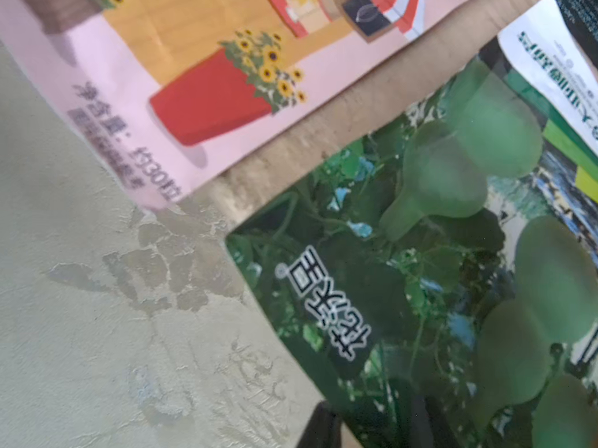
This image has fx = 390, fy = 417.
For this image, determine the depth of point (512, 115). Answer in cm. 14.1 centimetres
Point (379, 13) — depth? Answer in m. 0.134 metres
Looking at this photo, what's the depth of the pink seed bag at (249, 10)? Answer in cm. 11.5 centimetres
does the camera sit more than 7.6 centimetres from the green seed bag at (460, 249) yes
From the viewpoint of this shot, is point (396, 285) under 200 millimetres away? yes
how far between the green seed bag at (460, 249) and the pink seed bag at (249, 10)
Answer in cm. 9.2 centimetres
